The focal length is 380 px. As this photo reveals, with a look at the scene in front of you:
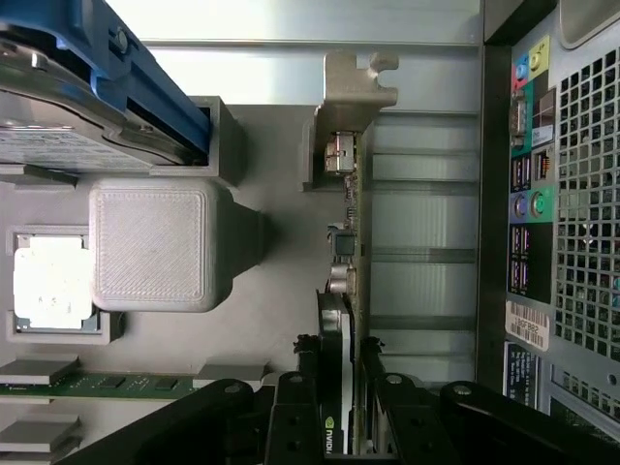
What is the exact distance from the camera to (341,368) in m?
0.139

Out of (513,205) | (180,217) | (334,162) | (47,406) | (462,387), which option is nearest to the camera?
(180,217)

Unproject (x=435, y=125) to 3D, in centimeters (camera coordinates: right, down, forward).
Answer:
(7.4, -6.6, 22.3)

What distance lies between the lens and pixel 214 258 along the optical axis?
81 mm

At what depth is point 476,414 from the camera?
0.092 metres

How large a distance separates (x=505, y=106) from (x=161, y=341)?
235 millimetres

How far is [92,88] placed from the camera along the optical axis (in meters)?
0.090

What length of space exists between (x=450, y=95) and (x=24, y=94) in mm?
206

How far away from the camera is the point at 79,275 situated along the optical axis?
0.206 metres

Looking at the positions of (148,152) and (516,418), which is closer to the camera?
(516,418)

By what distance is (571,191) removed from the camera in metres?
0.158

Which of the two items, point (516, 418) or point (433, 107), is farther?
point (433, 107)

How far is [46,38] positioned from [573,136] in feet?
0.602

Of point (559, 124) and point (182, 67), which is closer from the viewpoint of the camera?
point (559, 124)

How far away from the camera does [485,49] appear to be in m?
0.206

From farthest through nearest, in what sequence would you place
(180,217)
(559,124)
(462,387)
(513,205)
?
(513,205) > (559,124) > (462,387) > (180,217)

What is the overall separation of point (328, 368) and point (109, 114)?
0.110 meters

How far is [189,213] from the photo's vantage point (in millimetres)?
79

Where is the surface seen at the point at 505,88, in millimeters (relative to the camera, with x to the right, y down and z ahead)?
(107, -81, 205)

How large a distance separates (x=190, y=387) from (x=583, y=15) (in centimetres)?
25.2

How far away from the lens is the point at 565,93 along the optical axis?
0.533 ft

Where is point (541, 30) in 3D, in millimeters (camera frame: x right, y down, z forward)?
(111, -99, 180)

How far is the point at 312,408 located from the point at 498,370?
0.533ft
